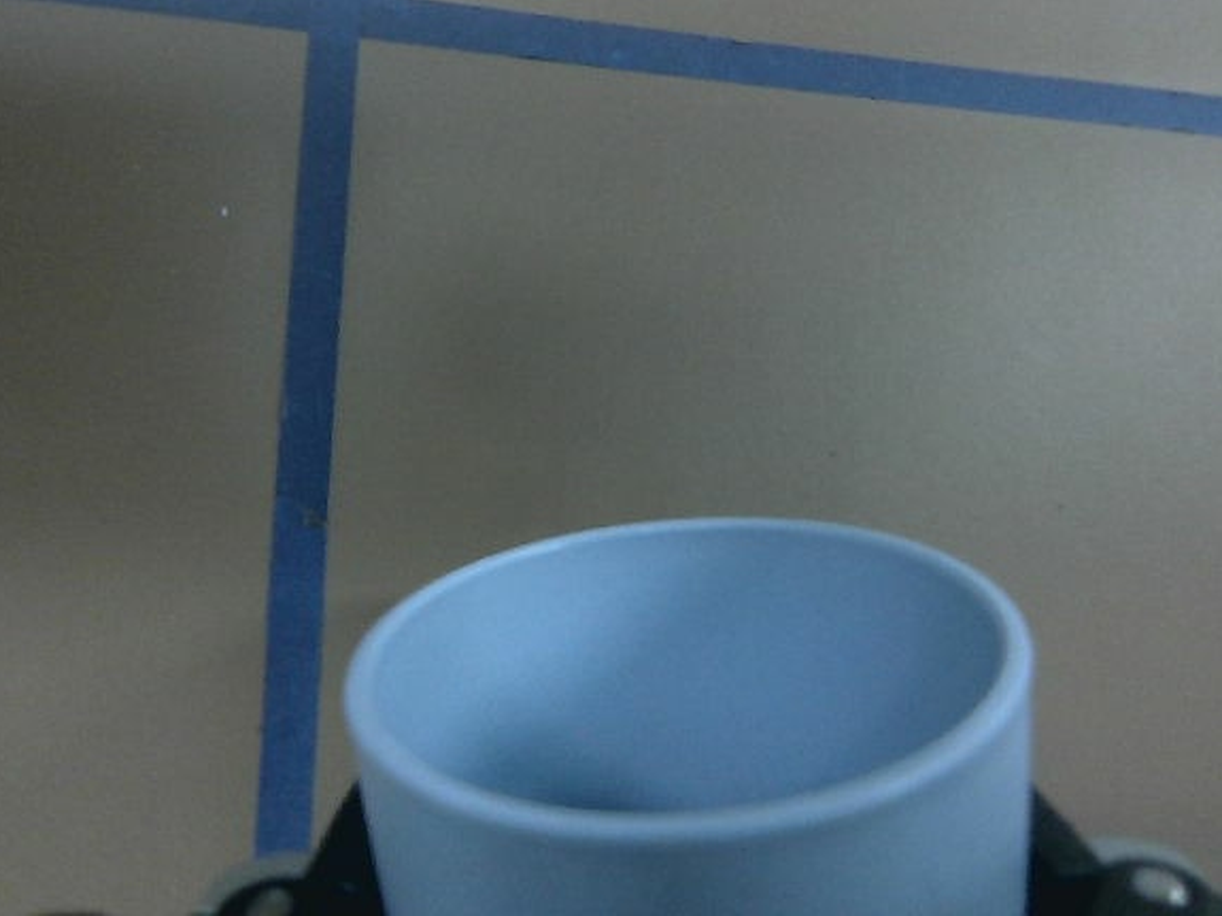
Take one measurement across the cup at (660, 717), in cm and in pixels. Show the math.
True size ≈ 12.6 cm
Opposite edges: (347, 717), (1029, 717)
Size in the image = 1029 - 347 = 682 px
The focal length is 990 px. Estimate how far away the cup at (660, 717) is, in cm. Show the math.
Distance = focal length × true size / size in the image = 990 × 12.6 / 682 = 18.3 cm
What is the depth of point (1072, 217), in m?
0.223
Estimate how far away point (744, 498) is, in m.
0.203
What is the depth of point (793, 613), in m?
0.187
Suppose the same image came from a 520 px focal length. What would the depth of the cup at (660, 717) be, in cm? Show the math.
Distance = focal length × true size / size in the image = 520 × 12.6 / 682 = 9.6 cm
